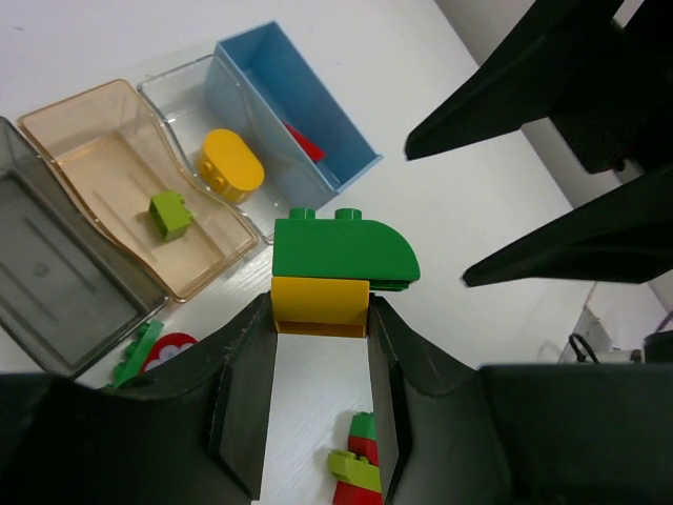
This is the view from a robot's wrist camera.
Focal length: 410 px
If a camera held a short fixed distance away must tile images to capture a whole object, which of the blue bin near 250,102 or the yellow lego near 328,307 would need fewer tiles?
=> the yellow lego
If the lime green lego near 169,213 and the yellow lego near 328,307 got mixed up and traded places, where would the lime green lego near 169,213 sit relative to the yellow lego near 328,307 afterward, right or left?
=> right
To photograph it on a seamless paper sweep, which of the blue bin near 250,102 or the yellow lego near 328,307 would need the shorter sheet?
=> the yellow lego
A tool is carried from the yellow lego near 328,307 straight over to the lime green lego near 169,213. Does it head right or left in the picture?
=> left
